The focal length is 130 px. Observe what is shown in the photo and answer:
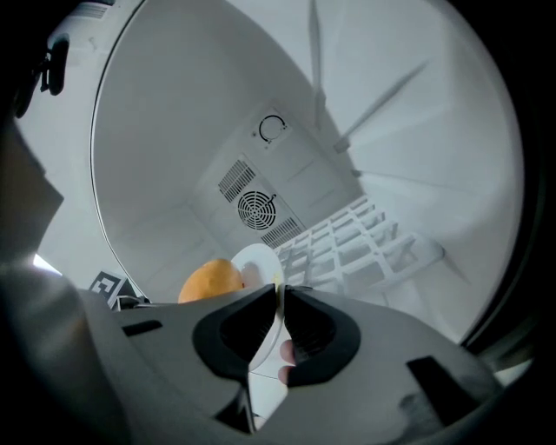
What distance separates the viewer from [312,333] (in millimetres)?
67

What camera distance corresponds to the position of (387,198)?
100 mm

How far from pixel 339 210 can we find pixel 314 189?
0.177 feet

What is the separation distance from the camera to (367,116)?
0.168ft

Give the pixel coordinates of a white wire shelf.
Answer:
(348,239)

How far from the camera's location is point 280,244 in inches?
11.12

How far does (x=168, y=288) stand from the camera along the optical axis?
194 millimetres

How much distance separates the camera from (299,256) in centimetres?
17.2

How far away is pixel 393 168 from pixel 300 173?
0.522ft

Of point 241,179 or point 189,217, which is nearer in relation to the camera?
point 241,179

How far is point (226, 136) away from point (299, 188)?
0.165 meters

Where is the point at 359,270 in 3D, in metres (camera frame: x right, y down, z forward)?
(0.062, 0.039, 0.088)

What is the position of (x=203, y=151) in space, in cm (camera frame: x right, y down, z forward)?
(-13.5, -12.4, 20.2)

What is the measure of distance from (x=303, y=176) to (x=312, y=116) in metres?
0.096

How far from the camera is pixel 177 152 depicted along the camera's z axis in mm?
151

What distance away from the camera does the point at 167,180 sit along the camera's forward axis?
7.03 inches

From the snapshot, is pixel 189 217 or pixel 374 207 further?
pixel 189 217

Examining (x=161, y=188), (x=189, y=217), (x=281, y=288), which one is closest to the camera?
(x=281, y=288)
